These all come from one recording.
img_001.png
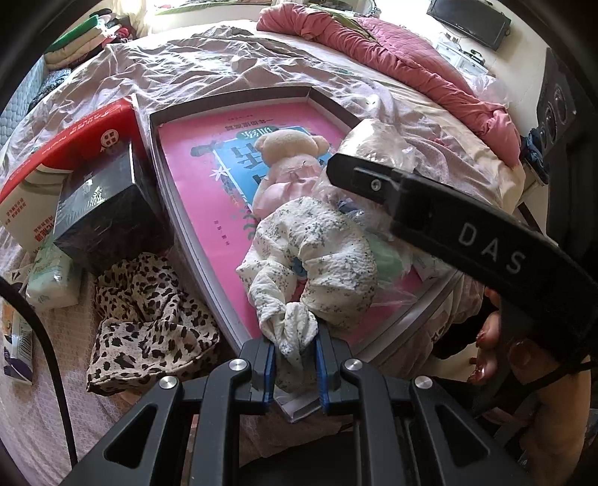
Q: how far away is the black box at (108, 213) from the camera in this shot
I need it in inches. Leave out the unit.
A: 4.0
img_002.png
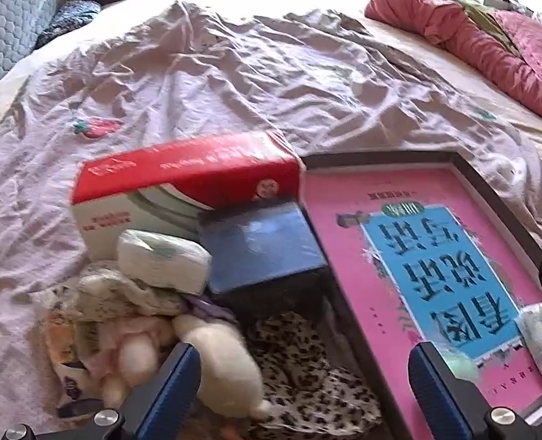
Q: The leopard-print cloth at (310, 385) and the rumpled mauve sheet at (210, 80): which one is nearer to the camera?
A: leopard-print cloth
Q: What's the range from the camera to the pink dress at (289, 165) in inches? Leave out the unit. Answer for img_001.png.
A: 6.4
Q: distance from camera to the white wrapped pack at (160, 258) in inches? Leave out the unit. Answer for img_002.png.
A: 7.0
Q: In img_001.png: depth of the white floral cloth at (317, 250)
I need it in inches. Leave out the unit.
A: 4.4
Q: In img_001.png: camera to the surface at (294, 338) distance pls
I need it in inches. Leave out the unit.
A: 3.5
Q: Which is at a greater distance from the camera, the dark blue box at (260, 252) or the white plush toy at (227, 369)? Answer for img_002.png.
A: dark blue box
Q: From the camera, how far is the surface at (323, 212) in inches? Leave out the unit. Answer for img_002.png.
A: 12.3
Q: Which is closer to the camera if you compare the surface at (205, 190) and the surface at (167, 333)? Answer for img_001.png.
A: surface at (167, 333)
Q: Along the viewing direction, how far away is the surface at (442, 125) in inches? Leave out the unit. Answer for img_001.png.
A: 16.2
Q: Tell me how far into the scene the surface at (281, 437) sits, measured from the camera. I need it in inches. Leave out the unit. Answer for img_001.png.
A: 4.2
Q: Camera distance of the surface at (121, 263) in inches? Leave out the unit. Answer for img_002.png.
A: 7.0
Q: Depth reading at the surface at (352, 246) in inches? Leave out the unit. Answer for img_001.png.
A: 4.4
